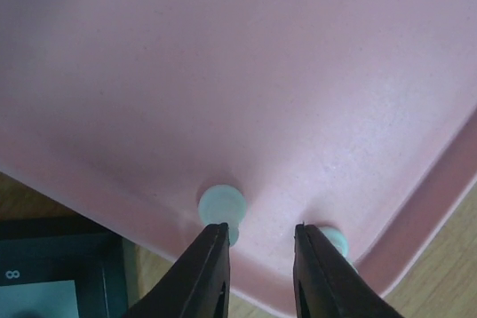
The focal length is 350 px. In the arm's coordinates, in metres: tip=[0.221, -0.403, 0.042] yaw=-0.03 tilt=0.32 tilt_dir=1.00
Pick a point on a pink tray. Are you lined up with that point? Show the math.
Pink tray: at (331, 61)
Where the gripper would land: (250, 207)
Offset right in the image ≈ 0.028 m
Offset up in the image ≈ 0.050 m
Image right, in the arm's axes = (cos(yaw), sin(yaw)) = (cos(-0.03), sin(-0.03)) = (1.000, -0.030)
Image up, in the arm's axes = (-sin(yaw), cos(yaw)) = (0.030, 1.000)
Move = offset right * image right + offset up * image up = 0.028 * (1.000, -0.030) + 0.050 * (0.030, 1.000) = (0.030, 0.049) m
New position = tip + move = (0.221, -0.403) + (0.030, 0.049) = (0.251, -0.354) m
Distance to move = sqrt(0.030^2 + 0.049^2) = 0.057 m
Lined up (within 0.02 m)? 0.057 >= 0.02, so no
